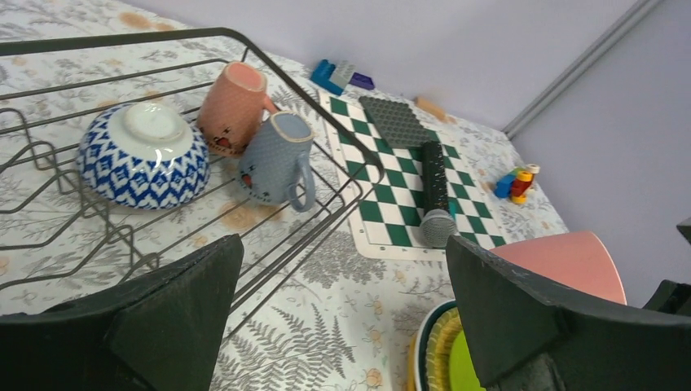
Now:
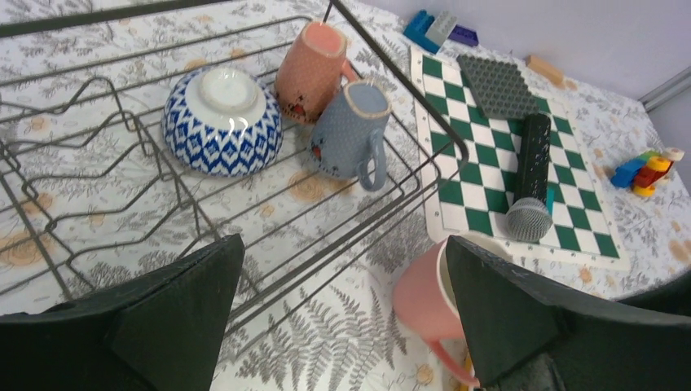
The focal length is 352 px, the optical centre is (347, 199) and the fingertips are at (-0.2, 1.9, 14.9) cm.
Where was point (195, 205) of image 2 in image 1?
[124, 240]
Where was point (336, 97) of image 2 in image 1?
[261, 127]
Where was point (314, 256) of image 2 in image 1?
[252, 280]
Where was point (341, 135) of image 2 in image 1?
[270, 161]
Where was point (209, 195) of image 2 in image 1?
[136, 231]
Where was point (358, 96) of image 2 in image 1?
[284, 124]
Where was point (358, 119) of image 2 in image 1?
[286, 143]
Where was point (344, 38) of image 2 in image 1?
[263, 76]
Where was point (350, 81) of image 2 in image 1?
[273, 113]
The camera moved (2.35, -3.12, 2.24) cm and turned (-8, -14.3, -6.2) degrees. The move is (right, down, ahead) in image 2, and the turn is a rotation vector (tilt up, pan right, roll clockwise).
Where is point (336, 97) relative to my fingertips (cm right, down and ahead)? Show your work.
Same point in image 1: (261, 127)
Lens distortion: small
With the camera's turn undone = (261, 127) rotated by (8, 14.3, 6.2) degrees = (360, 72)
Shift in y = 72 - 97 = -25 px
Pixels from centre = 72 - 199 = -127 px
Depth = (focal length * move down - pixels from centre * move ahead) / shift = (352 * (-3.12) - (-127) * 2.24) / (-25) = (-1098.24 - (-284.48)) / (-25) = -813.76 / (-25) = 32.6 cm
Right of the camera = (x - centre x) * depth / focal length = (336 - 347) * 32.6 / 352 = -1.0 cm
Down from the camera = (y - centre y) * depth / focal length = (97 - 199) * 32.6 / 352 = -9.4 cm
Offset = (right, down, depth) - fingertips = (-1.0, -9.4, 32.6) - (-0.2, 1.9, 14.9) = (-0.8, -11.3, 17.7) cm
Between the fingers? no
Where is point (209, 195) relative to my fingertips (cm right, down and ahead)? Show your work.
Same point in image 1: (136, 231)
Lens distortion: small
With the camera's turn undone = (136, 231) rotated by (8, 14.3, 6.2) degrees = (242, 165)
Shift in x = 242 - 209 = 33 px
Pixels from centre = 242 - 347 = -105 px
Depth = (focal length * move right - pixels from centre * move ahead) / shift = (352 * 2.35 - (-105) * 2.24) / 33 = (827.2 - (-235.2)) / 33 = 1062.4 / 33 = 32.2 cm
Right of the camera = (x - centre x) * depth / focal length = (209 - 347) * 32.2 / 352 = -12.6 cm
Down from the camera = (y - centre y) * depth / focal length = (195 - 199) * 32.2 / 352 = -0.4 cm
Offset = (right, down, depth) - fingertips = (-12.6, -0.4, 32.2) - (-0.2, 1.9, 14.9) = (-12.4, -2.3, 17.3) cm
Between the fingers? no
